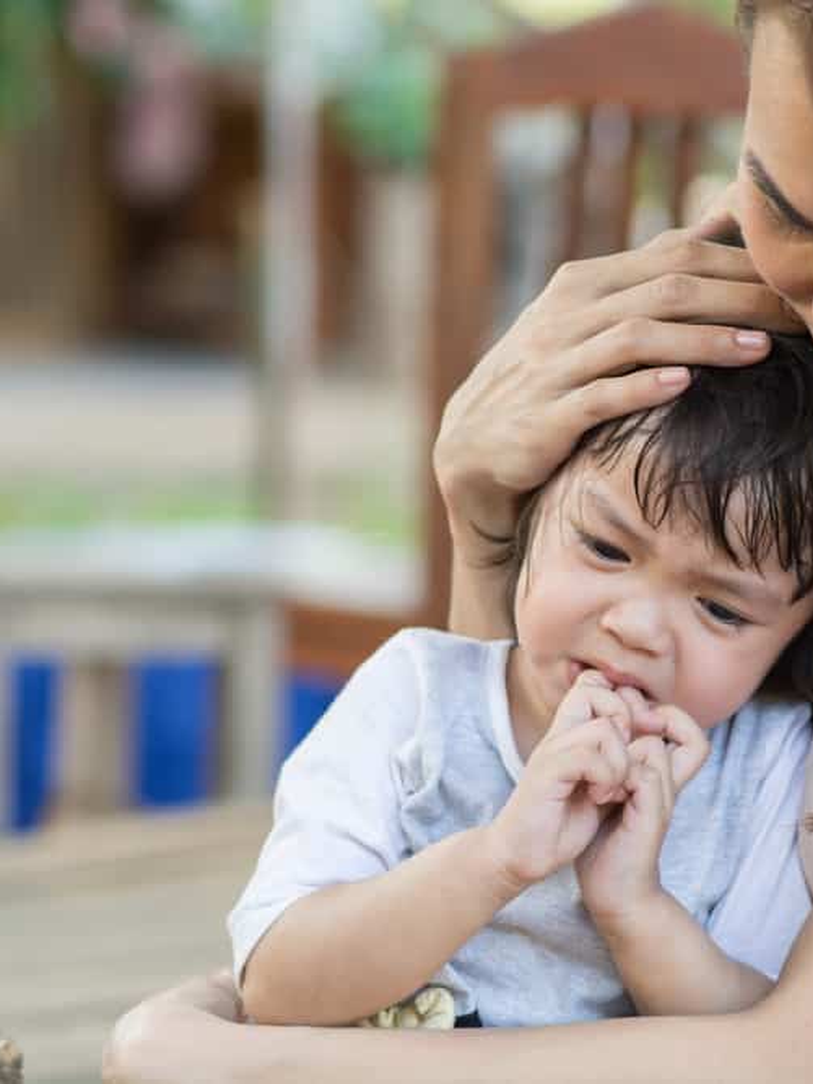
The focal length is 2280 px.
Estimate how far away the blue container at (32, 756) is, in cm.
455.1
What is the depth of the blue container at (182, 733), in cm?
478.5
